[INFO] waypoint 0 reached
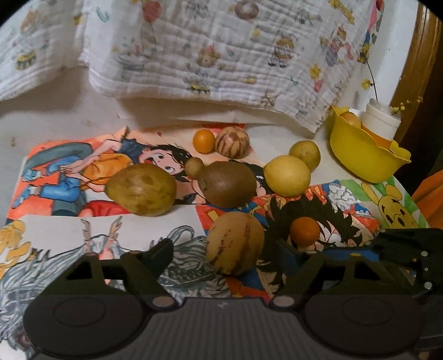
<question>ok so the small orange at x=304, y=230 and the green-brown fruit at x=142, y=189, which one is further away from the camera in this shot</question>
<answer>The small orange</answer>
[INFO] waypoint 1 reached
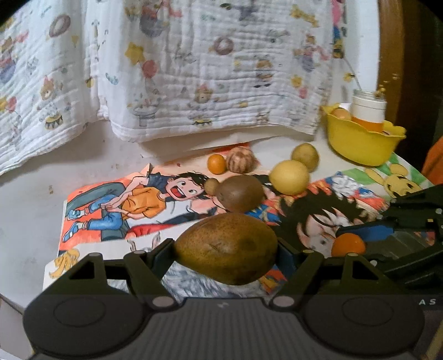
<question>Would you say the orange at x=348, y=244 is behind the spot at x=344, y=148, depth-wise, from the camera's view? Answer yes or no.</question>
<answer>No</answer>
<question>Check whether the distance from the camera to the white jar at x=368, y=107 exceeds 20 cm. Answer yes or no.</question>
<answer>Yes</answer>
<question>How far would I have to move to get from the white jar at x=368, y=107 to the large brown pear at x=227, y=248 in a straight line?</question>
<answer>41.5 cm</answer>
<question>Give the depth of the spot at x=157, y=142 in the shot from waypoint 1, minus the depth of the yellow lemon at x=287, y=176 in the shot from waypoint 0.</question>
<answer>7.2 cm</answer>
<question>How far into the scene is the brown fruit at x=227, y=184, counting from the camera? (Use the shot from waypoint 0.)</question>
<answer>21.0 cm</answer>
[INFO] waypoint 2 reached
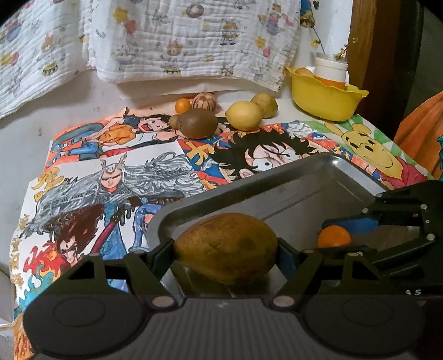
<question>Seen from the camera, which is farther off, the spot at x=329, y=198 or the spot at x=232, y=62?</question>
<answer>The spot at x=232, y=62</answer>
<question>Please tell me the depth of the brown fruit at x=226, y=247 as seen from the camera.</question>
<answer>12.3 cm</answer>
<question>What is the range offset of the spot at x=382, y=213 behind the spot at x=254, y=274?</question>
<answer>2.1 cm</answer>
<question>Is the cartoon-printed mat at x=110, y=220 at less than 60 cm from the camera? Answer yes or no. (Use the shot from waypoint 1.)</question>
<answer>Yes</answer>
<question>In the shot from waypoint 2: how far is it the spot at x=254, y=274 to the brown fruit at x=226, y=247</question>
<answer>2.8 cm</answer>
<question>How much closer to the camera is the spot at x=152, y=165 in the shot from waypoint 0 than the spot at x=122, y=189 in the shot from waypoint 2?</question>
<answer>4.2 cm</answer>
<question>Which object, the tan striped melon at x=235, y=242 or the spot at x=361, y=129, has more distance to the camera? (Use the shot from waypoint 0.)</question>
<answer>The spot at x=361, y=129</answer>
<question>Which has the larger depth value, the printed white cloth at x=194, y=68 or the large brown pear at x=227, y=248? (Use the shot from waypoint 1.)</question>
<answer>The printed white cloth</answer>
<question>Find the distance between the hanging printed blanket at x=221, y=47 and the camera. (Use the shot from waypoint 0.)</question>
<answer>22.2 cm</answer>
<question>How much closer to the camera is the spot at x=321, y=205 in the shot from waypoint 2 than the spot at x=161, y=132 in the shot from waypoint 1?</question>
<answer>4.6 cm</answer>
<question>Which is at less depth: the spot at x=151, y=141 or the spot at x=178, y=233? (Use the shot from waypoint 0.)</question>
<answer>The spot at x=178, y=233</answer>
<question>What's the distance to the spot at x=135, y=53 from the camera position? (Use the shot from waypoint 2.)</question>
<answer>26.3 cm</answer>
